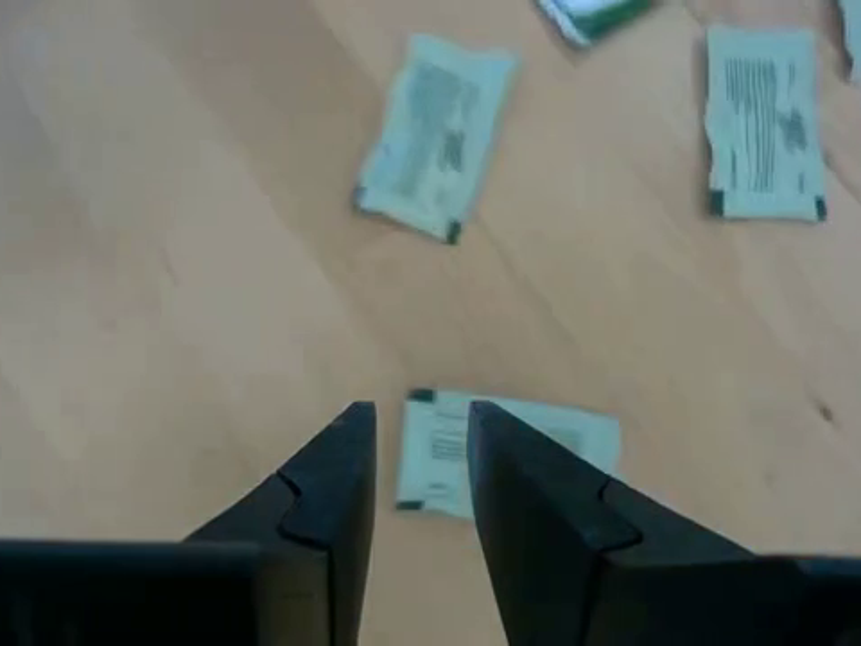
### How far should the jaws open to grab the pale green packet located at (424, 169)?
2.7 centimeters

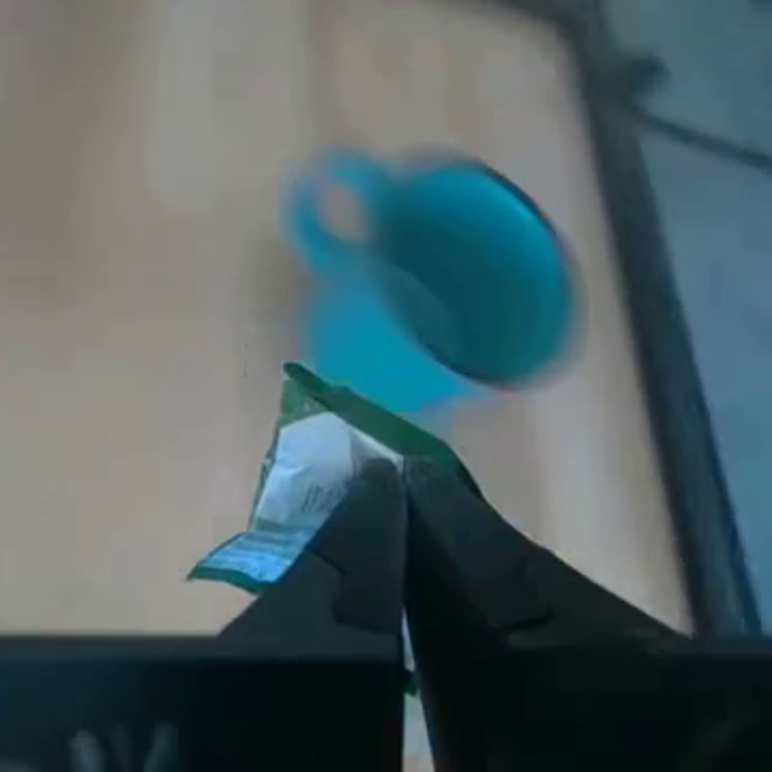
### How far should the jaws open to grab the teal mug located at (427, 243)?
11.8 centimeters

